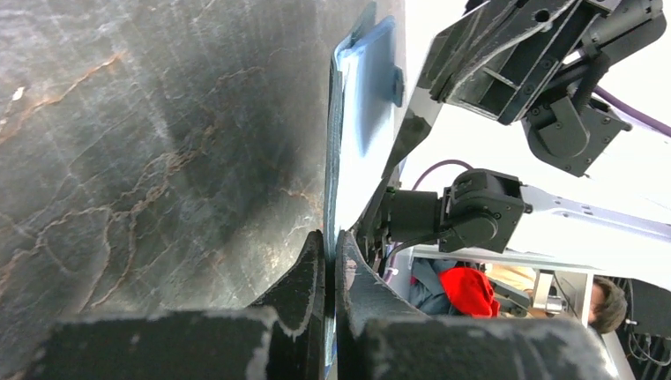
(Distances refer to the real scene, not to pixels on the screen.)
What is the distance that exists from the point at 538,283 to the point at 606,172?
65.9cm

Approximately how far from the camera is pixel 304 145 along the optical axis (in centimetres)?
23.4

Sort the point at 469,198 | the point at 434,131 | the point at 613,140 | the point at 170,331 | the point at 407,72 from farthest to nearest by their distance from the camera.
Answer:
1. the point at 434,131
2. the point at 407,72
3. the point at 469,198
4. the point at 613,140
5. the point at 170,331

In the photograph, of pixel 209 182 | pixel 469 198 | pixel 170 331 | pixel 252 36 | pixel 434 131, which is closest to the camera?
pixel 170 331

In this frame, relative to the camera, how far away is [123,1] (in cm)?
10.6

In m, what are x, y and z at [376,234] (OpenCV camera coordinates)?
(0.043, 0.047, 0.403)

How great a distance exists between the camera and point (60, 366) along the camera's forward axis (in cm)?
3.1

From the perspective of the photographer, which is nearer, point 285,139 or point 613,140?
point 285,139

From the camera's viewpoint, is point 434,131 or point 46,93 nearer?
point 46,93

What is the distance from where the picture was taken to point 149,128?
4.61 inches

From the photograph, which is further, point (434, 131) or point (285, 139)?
point (434, 131)

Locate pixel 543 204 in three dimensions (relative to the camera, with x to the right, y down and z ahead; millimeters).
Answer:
(211, 14, 384)

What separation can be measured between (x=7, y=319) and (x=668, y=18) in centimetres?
74.1

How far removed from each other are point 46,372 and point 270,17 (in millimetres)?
184

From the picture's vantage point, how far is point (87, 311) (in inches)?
3.94

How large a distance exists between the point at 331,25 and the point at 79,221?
0.222m

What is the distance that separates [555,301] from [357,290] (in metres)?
1.020

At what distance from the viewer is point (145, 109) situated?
4.54 inches

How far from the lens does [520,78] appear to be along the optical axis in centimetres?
24.3

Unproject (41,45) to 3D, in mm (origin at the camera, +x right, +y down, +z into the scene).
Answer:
(-67, -33, 86)

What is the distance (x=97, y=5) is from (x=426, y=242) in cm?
38.0

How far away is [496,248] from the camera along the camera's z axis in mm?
391

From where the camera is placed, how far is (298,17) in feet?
0.706
